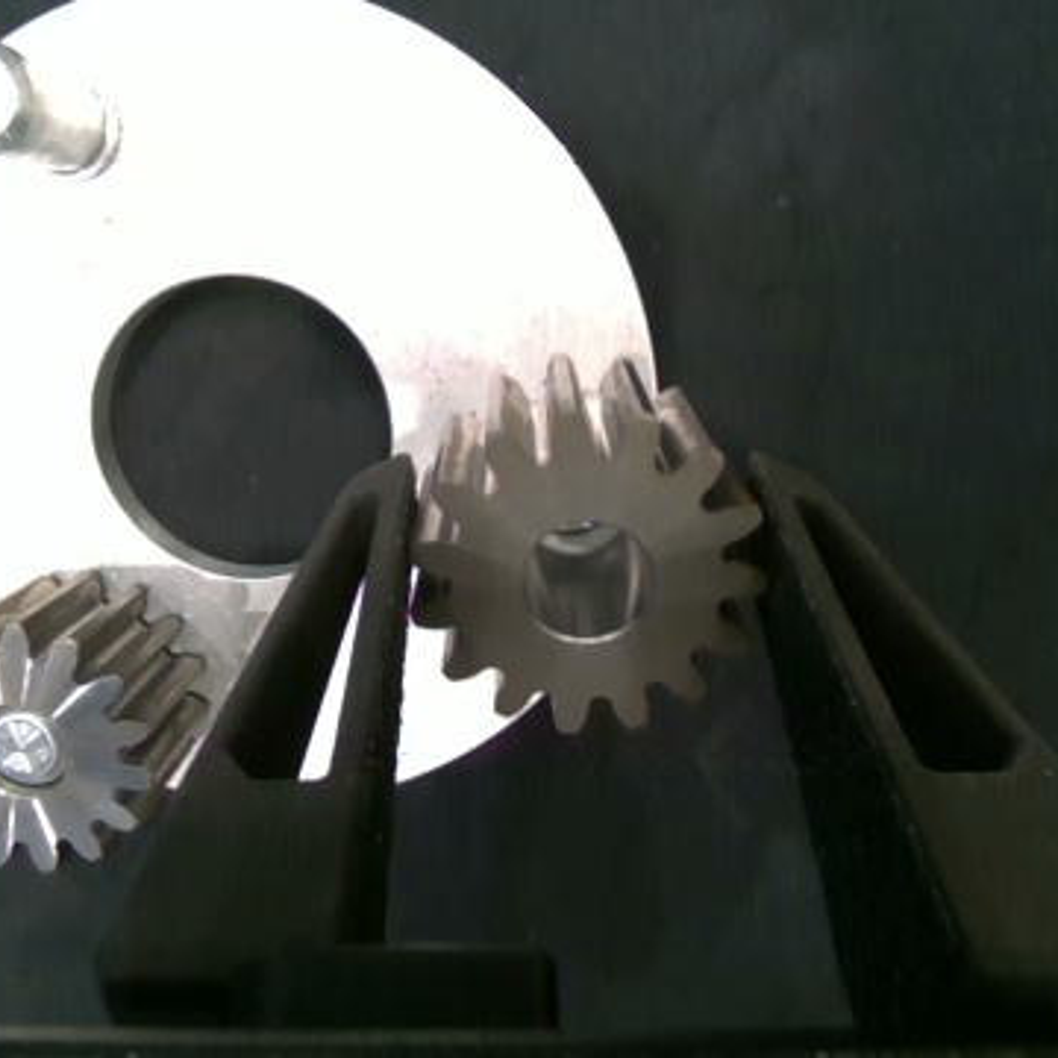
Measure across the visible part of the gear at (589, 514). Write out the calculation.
Real span ≈ 3.5 cm
Endpoints: (589, 409), (589, 709)
Apparent span = 709 - 409 = 300 px
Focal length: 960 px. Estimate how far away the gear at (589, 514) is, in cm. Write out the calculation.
Depth = focal length × real span / apparent span = 960 × 3.5 / 300 = 11.2 cm
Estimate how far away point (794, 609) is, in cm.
9.8
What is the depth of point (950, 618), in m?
0.168
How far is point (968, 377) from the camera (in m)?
0.157
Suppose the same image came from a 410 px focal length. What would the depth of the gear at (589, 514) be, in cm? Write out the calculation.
Depth = focal length × real span / apparent span = 410 × 3.5 / 300 = 4.8 cm
